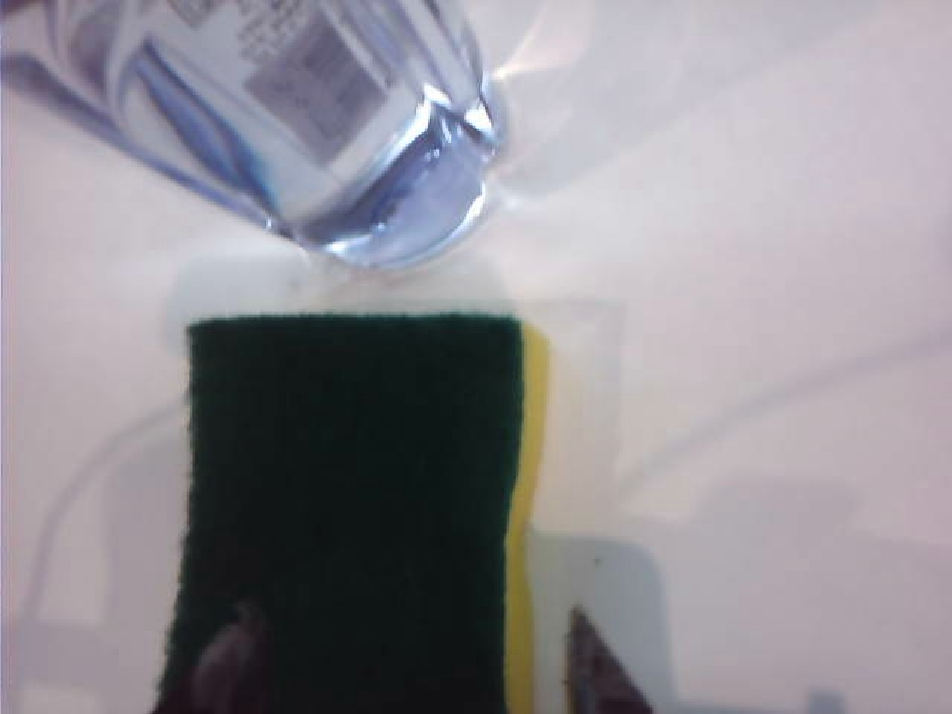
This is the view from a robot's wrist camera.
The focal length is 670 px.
The bottle seen at 344,134 or the sponge seen at 359,507: which one is nearer the fingertips? sponge
